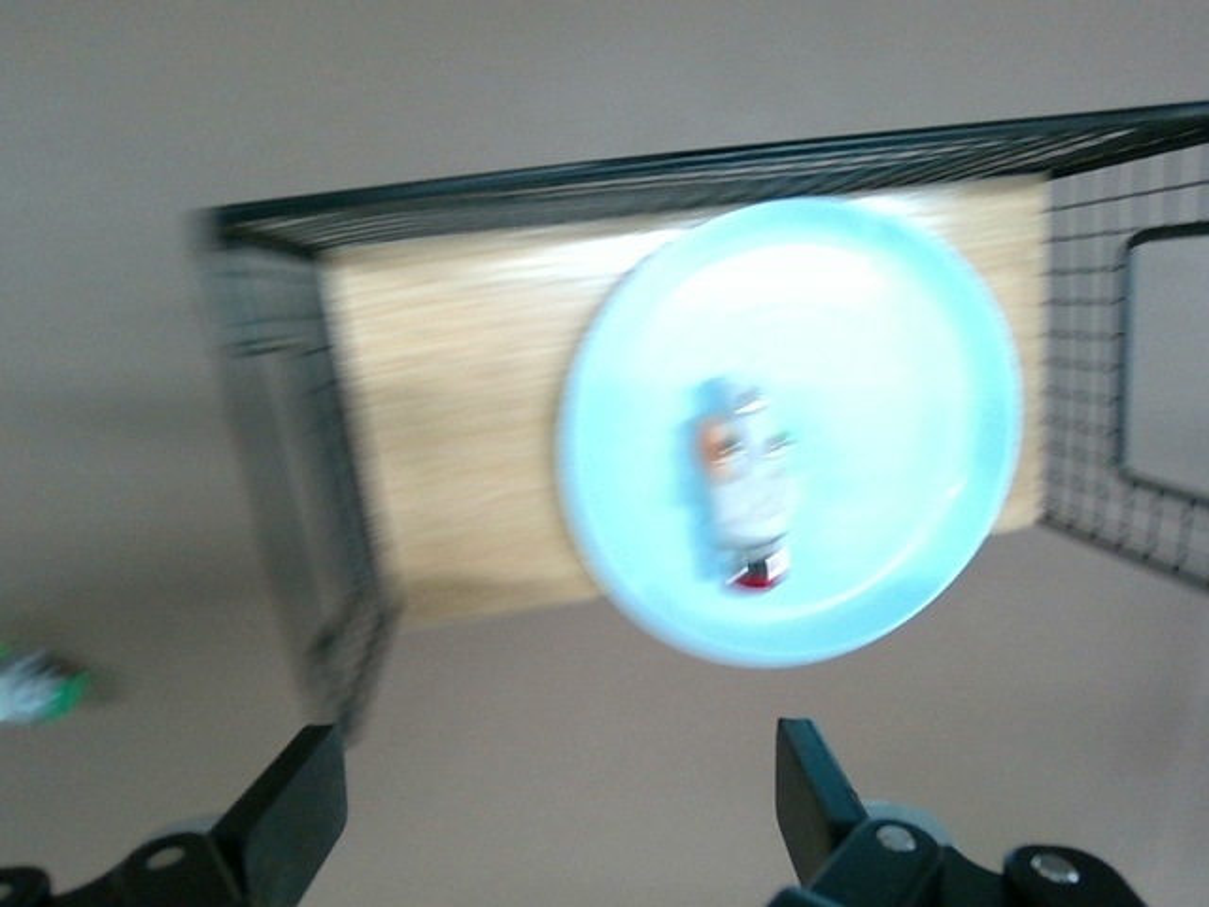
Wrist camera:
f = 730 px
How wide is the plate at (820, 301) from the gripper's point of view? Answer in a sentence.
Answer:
I'd put it at 184 mm.
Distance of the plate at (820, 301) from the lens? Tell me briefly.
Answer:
Looks like 288 mm.
